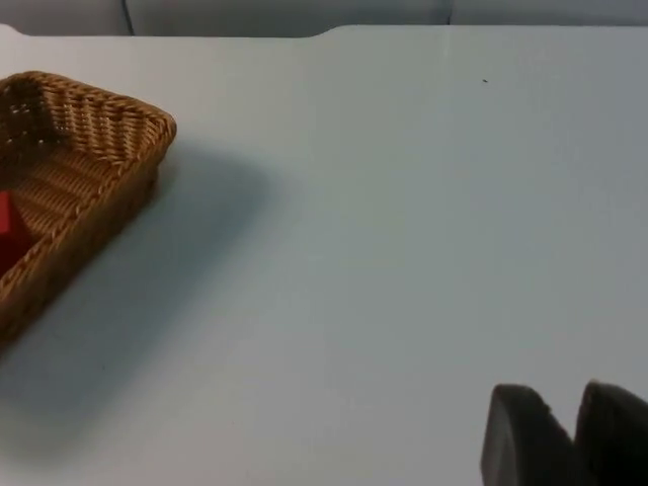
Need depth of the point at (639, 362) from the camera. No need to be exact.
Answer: Its depth is about 44 centimeters.
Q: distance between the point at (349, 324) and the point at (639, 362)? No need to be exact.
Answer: Best guess: 20 centimeters.
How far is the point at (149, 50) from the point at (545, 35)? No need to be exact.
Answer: They're about 46 centimeters apart.
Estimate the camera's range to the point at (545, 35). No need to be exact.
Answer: Its depth is about 71 centimeters.
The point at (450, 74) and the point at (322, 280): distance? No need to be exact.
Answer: Looks like 31 centimeters.
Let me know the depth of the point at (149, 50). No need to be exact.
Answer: That's 72 centimeters.
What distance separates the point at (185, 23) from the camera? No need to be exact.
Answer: Maybe 79 centimeters.
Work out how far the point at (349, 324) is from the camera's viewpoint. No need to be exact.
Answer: Looks like 46 centimeters.
